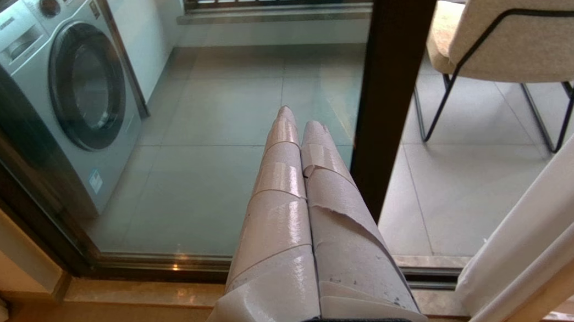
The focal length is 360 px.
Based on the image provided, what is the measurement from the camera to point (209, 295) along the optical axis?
1.172 m

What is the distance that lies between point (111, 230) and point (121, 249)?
104mm

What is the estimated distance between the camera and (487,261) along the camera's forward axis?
98.2 cm

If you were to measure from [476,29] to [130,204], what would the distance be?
131.8 centimetres

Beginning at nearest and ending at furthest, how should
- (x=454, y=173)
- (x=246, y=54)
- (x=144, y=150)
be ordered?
(x=246, y=54), (x=144, y=150), (x=454, y=173)

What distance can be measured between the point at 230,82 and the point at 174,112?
149 mm

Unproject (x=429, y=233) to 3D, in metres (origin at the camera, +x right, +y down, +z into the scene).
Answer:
(0.545, 0.281, 1.399)

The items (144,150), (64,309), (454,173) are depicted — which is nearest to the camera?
(144,150)

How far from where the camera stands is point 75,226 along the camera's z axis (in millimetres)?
1051

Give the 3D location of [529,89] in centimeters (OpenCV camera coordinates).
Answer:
(131.9, -39.1, 200.6)

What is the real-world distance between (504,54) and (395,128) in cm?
98.5

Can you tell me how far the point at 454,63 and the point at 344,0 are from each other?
1123mm

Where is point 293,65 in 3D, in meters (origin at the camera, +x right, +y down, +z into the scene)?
(0.011, -0.163, 0.617)

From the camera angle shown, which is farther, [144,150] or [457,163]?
[457,163]

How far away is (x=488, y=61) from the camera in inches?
56.09

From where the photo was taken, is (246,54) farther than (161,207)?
No

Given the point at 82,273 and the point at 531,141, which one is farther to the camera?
the point at 531,141

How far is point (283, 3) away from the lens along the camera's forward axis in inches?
21.39

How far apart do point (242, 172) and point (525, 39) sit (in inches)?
45.54

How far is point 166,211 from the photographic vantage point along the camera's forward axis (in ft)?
3.243

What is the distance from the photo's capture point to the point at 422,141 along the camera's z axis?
5.701 feet

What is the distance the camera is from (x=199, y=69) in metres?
0.656

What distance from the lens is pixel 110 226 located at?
1085 millimetres
